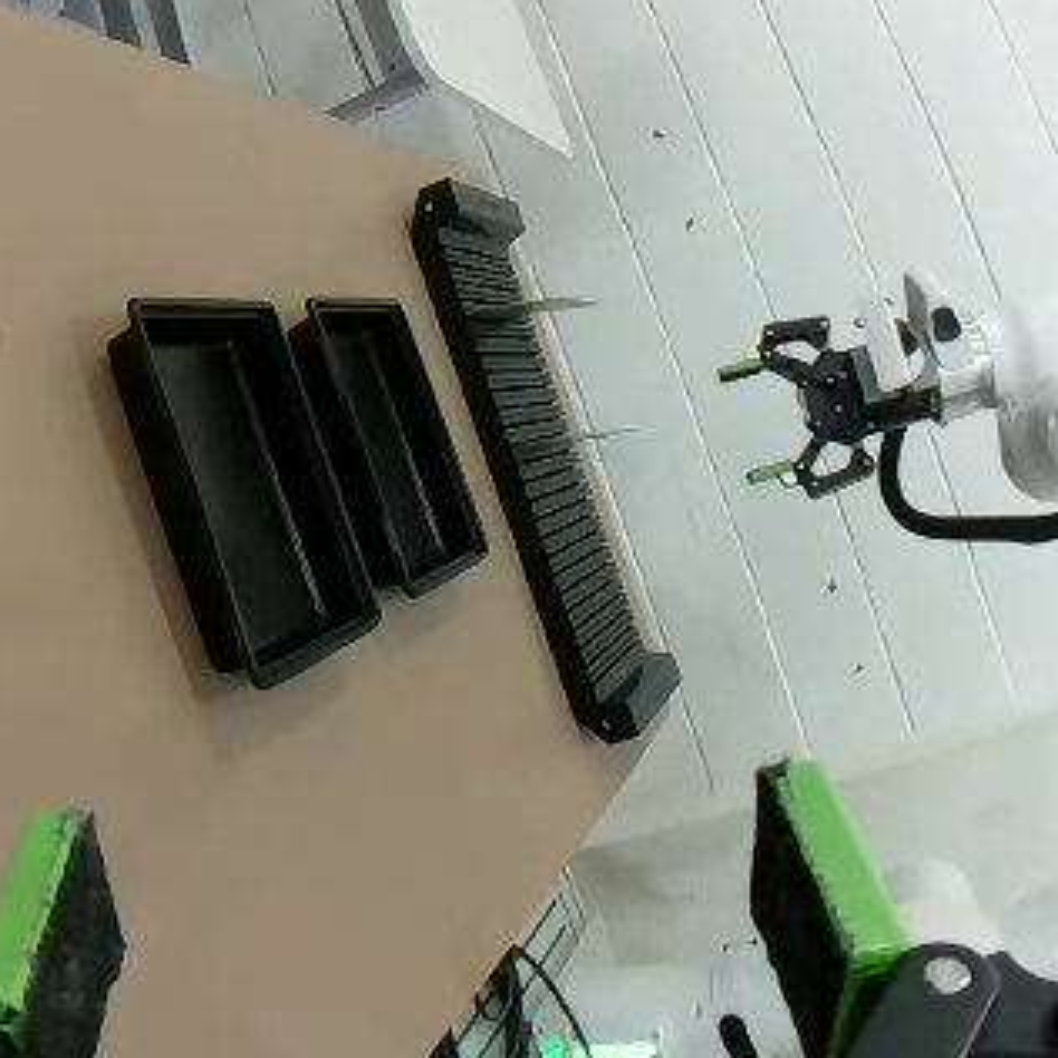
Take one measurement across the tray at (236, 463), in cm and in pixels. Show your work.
Physical span ≈ 19.0 cm
Edges: (179, 301), (306, 668)
Apparent span = sqrt((306 - 179)^2 + (668 - 301)^2) = 388 px
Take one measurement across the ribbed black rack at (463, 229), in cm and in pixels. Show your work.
Physical span ≈ 47.7 cm
Edges: (449, 183), (638, 731)
Apparent span = sqrt((638 - 449)^2 + (731 - 183)^2) = 580 px
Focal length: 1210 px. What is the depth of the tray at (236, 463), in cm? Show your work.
Depth = focal length * physical span / apparent span = 1210 * 19.0 / 388 = 59.3 cm
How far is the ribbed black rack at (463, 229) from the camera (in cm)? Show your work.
Depth = focal length * physical span / apparent span = 1210 * 47.7 / 580 = 99.5 cm
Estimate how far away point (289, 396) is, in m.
0.662
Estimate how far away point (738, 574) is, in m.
2.124
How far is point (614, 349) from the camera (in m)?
2.186
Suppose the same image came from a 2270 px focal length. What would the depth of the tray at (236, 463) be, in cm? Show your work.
Depth = focal length * physical span / apparent span = 2270 * 19.0 / 388 = 111.2 cm
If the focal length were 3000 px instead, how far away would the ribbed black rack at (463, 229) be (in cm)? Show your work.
Depth = focal length * physical span / apparent span = 3000 * 47.7 / 580 = 246.7 cm
